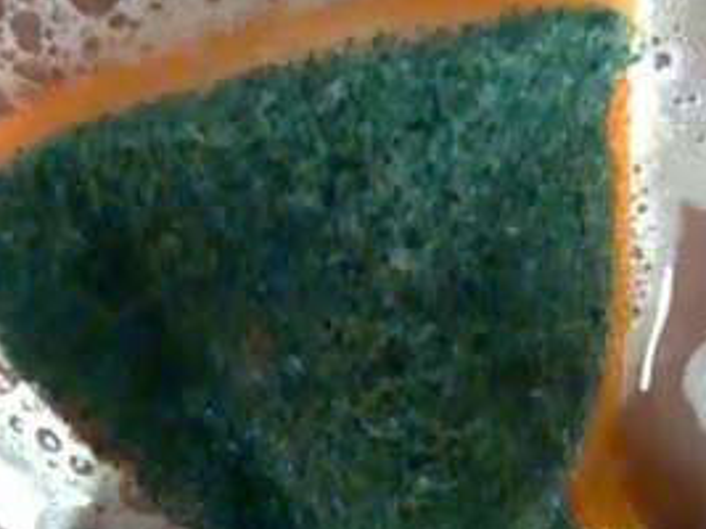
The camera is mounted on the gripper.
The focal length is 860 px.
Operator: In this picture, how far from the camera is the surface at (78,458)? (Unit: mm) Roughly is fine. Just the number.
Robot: 84
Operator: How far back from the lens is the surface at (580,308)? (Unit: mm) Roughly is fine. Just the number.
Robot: 75
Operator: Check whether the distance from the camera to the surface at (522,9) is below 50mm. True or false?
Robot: False.
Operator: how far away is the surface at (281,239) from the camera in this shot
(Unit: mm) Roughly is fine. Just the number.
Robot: 71
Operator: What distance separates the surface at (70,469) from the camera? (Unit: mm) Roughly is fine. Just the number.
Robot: 84
